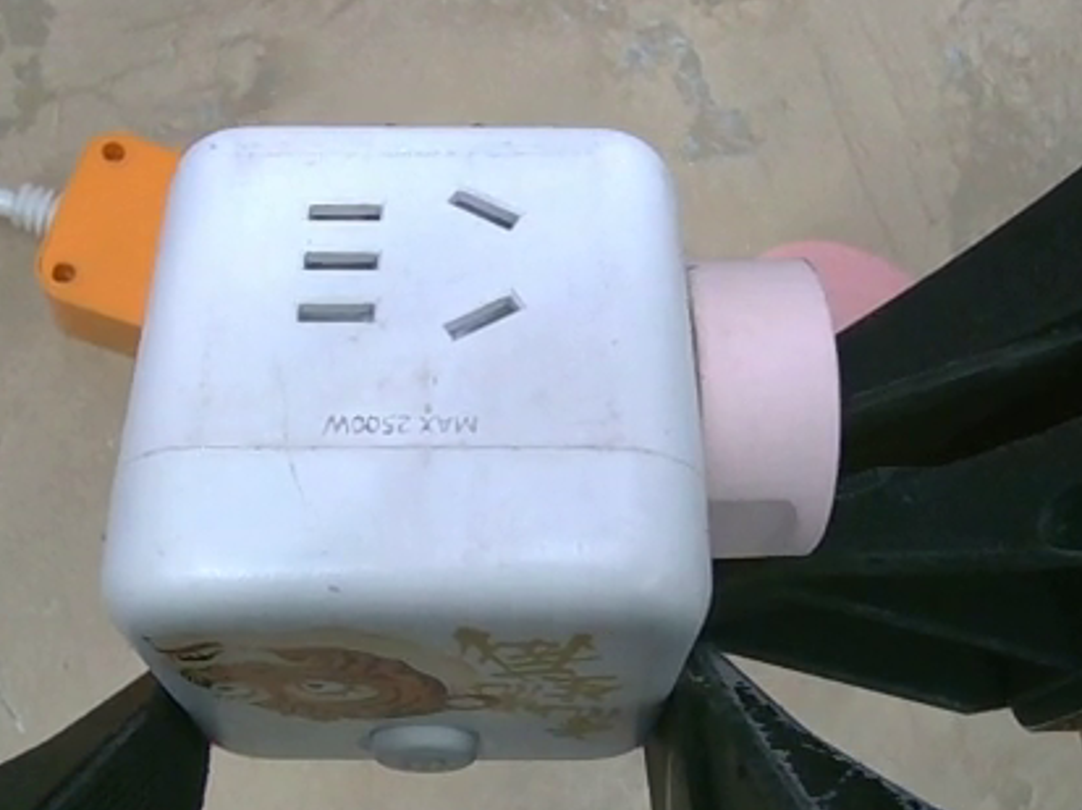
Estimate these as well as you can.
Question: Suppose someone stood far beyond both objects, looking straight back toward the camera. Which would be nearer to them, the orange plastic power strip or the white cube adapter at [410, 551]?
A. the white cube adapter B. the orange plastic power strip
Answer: B. the orange plastic power strip

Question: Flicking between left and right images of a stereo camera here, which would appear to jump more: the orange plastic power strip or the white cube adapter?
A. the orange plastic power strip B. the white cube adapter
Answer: B. the white cube adapter

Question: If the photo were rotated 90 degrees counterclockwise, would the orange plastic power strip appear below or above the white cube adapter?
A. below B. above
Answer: A. below

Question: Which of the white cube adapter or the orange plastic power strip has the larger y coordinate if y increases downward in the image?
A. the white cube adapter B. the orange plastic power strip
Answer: A. the white cube adapter

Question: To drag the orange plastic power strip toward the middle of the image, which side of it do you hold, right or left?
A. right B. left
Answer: A. right

